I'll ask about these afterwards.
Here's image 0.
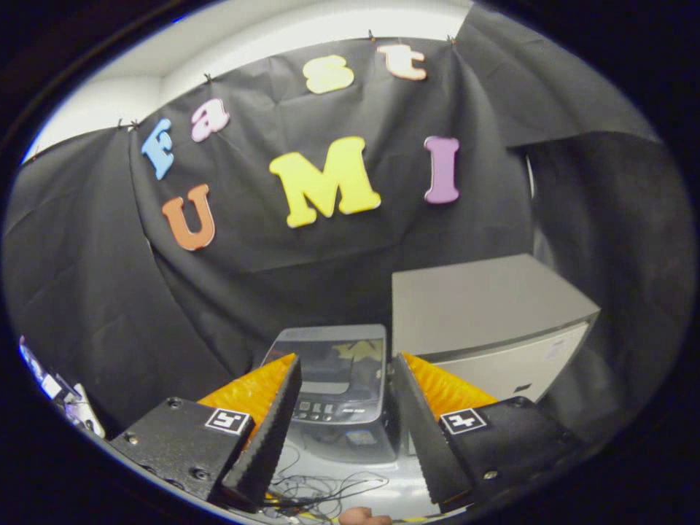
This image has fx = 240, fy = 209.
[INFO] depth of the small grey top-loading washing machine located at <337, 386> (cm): 53
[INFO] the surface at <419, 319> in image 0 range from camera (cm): 38
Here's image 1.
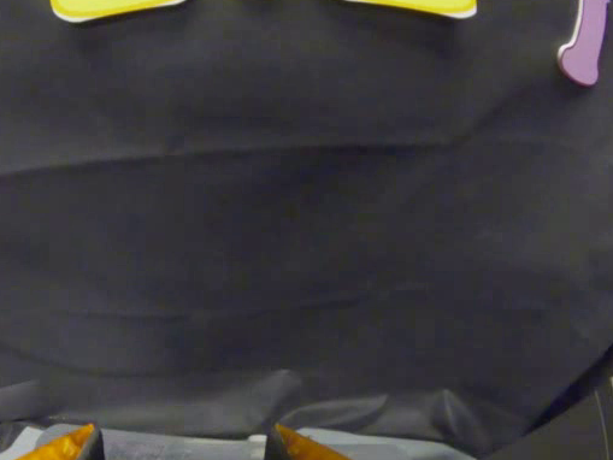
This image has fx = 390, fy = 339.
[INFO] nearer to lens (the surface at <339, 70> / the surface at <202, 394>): surface at <339, 70>
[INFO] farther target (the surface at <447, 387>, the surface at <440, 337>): surface at <447, 387>
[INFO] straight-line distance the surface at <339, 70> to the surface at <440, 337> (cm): 62
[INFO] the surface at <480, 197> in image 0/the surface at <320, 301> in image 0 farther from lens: surface at <320, 301> in image 0
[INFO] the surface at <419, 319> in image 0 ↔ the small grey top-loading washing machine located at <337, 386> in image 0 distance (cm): 34
